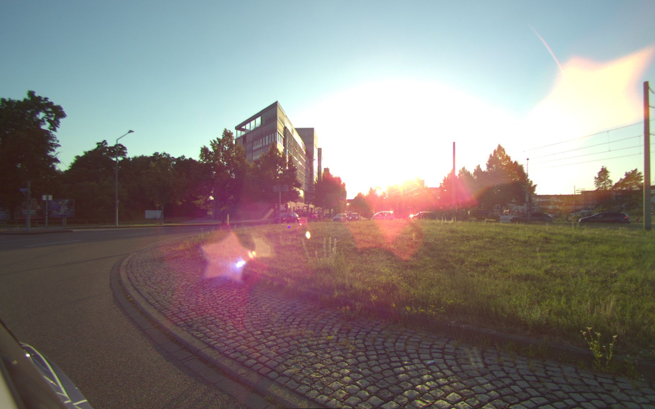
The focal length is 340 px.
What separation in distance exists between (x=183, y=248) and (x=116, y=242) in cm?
733

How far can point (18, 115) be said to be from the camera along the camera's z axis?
130 feet

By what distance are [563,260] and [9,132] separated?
51.7 meters

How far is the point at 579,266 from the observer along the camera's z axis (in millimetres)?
6713

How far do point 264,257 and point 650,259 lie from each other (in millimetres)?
8503

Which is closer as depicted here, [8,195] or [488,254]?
[488,254]

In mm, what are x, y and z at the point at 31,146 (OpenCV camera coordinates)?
(-33199, -6376, 38846)

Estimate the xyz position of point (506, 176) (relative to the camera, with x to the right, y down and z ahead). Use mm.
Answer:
(35179, -5008, 65228)

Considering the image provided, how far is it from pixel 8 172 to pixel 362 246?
157ft

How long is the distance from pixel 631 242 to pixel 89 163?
7170cm

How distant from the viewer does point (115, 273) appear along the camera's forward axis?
795 centimetres

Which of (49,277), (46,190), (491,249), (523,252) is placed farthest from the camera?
(46,190)

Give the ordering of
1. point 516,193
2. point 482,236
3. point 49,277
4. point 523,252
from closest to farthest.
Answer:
point 49,277 < point 523,252 < point 482,236 < point 516,193

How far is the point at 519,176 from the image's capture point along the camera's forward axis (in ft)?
214

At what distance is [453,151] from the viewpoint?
36.7m

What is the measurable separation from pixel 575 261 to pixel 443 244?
3821 mm

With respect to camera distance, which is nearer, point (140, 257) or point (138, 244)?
point (140, 257)

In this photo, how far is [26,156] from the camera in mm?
37773

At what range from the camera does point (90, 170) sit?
6041 centimetres

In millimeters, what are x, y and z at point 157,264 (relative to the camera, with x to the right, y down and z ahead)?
(-4281, 1541, 8812)

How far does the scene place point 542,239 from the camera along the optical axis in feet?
37.4

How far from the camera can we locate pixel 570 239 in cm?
1104

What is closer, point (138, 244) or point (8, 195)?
point (138, 244)
